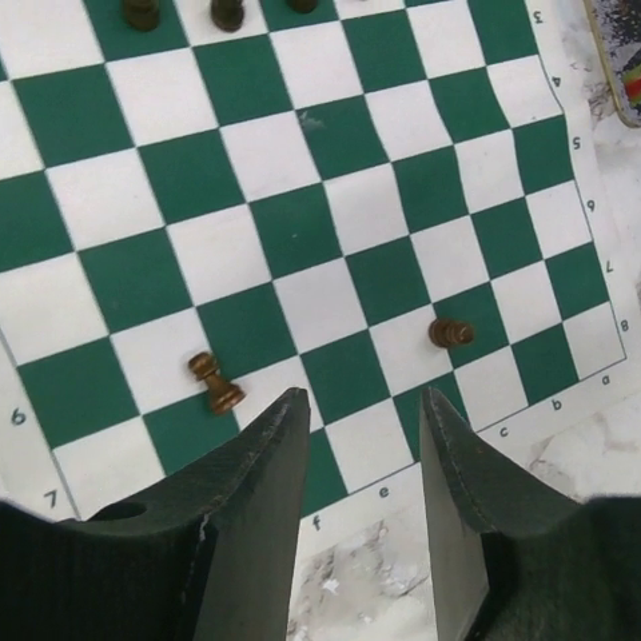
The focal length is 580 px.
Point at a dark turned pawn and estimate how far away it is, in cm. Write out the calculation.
Location: (226, 394)
Edge pixels: (192, 360), (232, 407)
Span in the image = √((232 - 192)² + (407 - 360)²) = 62 px
Actual span ≈ 2.7 cm
Distance = focal length × actual span / span in the image = 580 × 2.7 / 62 = 25.3 cm
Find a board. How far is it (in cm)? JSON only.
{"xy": [258, 194], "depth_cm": 26.8}
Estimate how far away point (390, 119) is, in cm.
29.2
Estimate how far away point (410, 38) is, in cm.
29.7
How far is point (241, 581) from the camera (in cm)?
7.3
